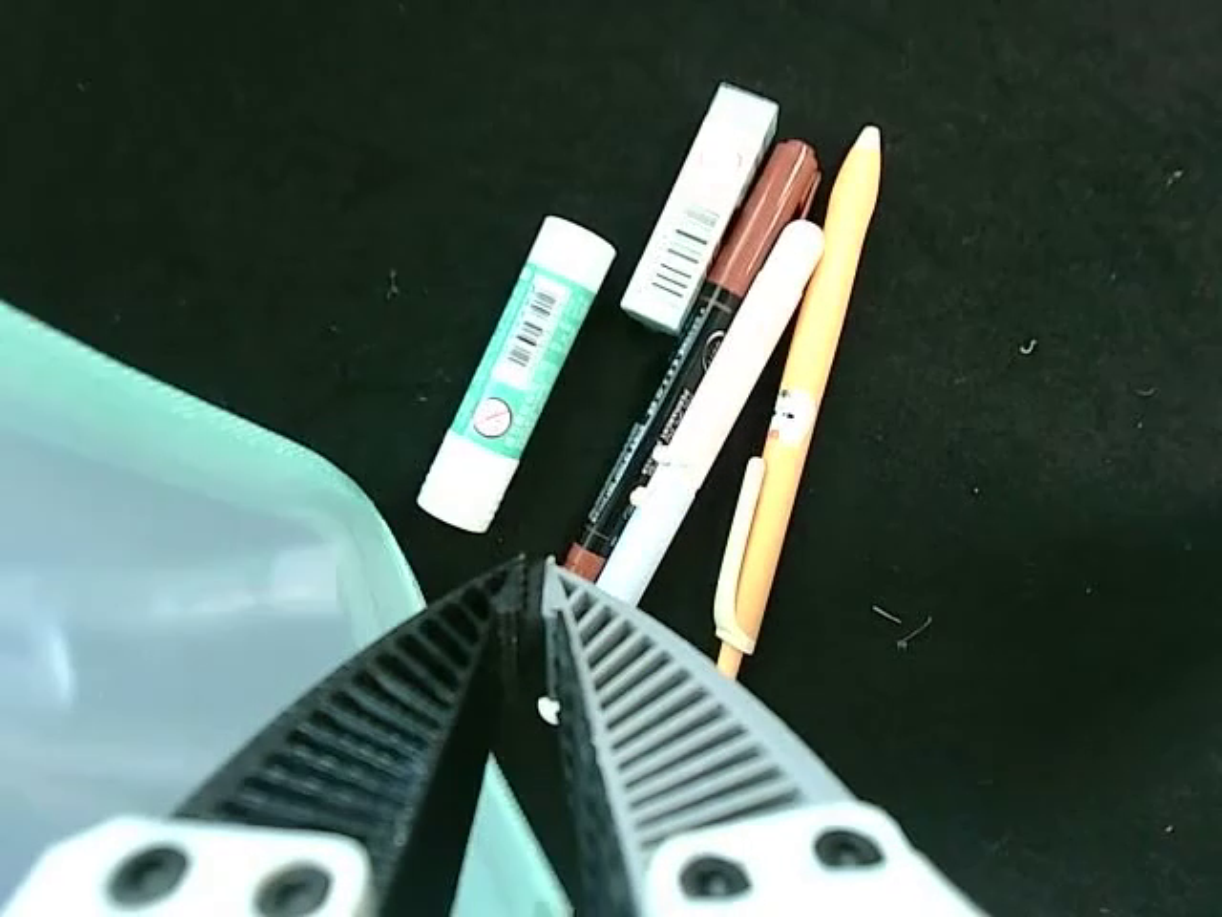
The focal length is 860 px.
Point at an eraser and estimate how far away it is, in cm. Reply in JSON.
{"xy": [701, 207], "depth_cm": 22.5}
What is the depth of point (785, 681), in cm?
23.0
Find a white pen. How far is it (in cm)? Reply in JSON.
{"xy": [737, 363], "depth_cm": 22.3}
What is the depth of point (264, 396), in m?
0.25
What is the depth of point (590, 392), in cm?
24.0
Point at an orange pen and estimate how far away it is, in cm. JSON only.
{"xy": [814, 363], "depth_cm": 22.1}
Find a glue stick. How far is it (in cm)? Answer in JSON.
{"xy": [516, 371], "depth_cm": 22.4}
